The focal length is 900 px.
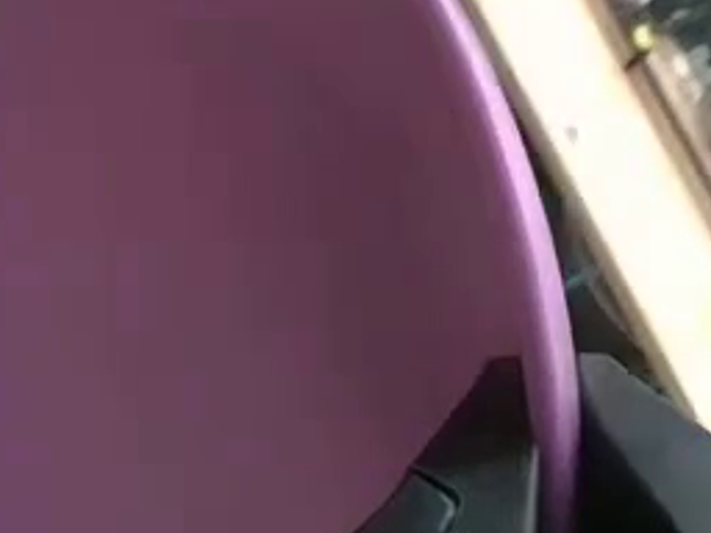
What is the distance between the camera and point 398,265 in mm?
128

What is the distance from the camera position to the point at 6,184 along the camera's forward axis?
0.18 m

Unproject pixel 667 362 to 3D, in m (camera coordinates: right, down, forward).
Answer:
(0.487, 0.150, 1.357)

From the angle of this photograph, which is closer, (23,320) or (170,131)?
(170,131)

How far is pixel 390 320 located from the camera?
13.1 cm

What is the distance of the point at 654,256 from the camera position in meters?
1.52

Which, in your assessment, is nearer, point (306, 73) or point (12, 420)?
point (306, 73)

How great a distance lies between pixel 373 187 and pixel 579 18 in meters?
1.84

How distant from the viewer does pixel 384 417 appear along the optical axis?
136mm

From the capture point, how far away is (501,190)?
0.283ft

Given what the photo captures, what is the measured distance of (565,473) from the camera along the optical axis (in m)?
0.08

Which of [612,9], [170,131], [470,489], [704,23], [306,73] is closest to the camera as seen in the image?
[470,489]

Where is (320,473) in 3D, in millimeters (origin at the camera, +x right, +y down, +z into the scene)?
(-5, 33, 146)

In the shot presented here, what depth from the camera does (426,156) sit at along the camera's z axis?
0.12m

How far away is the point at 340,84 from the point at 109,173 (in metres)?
0.06

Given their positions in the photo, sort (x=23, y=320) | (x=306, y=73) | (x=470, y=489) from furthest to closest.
(x=23, y=320) > (x=306, y=73) > (x=470, y=489)

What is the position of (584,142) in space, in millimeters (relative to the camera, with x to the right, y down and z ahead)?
(394, -212, 1506)

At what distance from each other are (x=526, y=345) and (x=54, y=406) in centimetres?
12.4

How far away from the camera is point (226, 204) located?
0.15m

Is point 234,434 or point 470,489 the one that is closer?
point 470,489

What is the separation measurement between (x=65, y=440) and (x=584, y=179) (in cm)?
132.4

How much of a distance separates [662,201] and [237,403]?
169.7 centimetres
